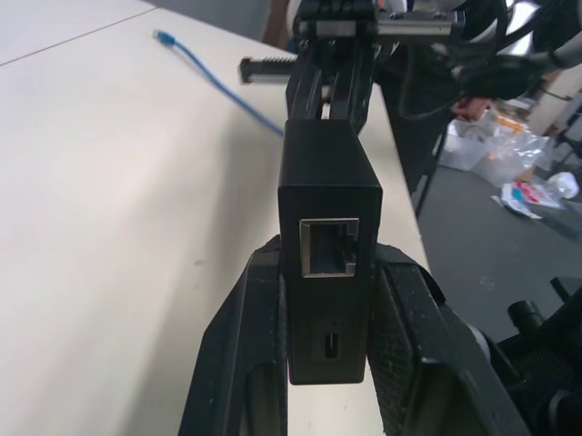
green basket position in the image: Green basket not found.
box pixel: (327, 195)
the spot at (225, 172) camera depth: 28 centimetres.
